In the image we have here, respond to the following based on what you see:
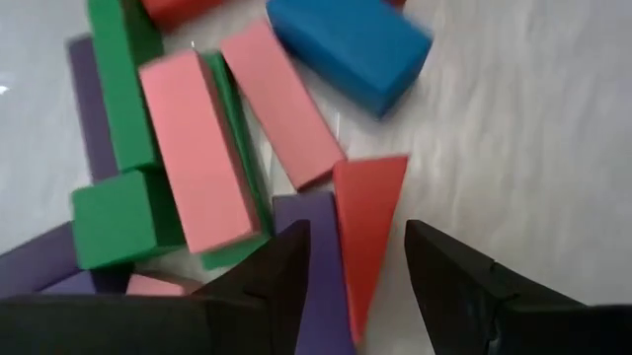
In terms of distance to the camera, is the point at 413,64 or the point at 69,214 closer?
the point at 413,64

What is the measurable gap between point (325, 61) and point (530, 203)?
10.3cm

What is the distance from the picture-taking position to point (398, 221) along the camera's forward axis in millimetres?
135

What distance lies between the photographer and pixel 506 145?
5.36 inches

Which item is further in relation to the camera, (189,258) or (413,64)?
(189,258)

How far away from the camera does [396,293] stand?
5.15 inches

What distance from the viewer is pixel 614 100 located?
13.5 cm

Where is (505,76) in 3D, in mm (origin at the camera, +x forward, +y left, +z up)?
(141, -83, 47)

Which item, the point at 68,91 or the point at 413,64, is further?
the point at 68,91

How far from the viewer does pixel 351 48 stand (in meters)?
0.119

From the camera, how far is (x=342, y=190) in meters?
0.110

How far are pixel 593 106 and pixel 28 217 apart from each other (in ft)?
0.858

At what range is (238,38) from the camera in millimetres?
138

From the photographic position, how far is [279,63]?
0.134 m

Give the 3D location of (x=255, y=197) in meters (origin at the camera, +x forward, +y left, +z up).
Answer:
(0.127, 0.025, -0.007)

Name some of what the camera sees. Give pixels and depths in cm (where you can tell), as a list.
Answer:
- red wedge block [367,222]: 10.8 cm
- purple block [314,258]

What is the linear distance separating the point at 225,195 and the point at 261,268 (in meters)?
0.049

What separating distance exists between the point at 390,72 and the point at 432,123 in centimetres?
3.7
